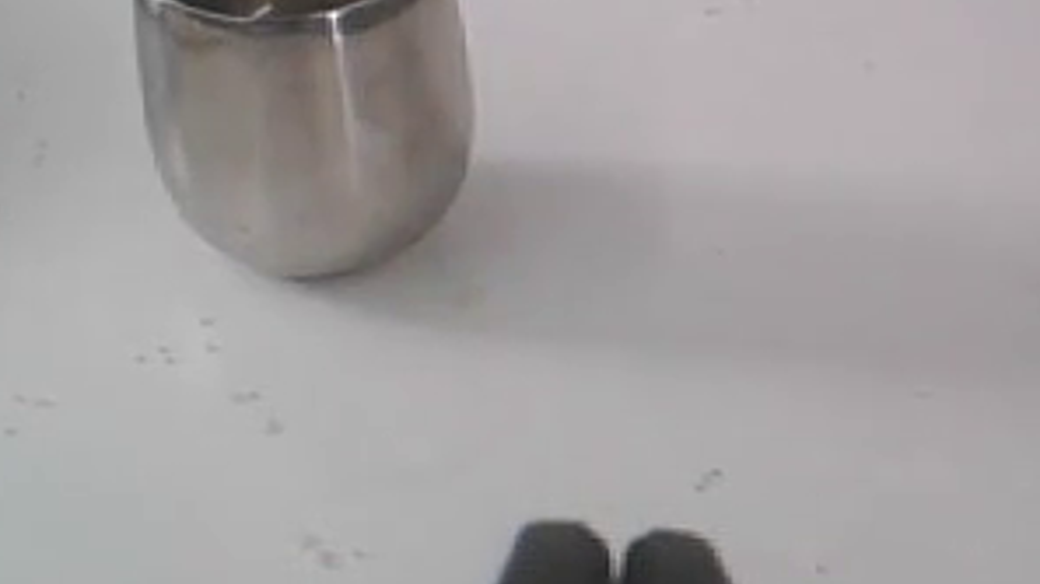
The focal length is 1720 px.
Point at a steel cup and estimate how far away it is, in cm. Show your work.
Position in the image: (299, 78)
Opposite edges: (145, 96), (468, 54)
Size in pixels = sqrt((468 - 145)^2 + (96 - 54)^2) = 326 px
True size: about 7.2 cm
Distance from the camera = focal length * true size / size in pixels = 1720 * 7.2 / 326 = 38.0 cm
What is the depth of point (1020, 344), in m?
0.394
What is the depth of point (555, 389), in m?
0.379
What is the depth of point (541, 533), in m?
0.343
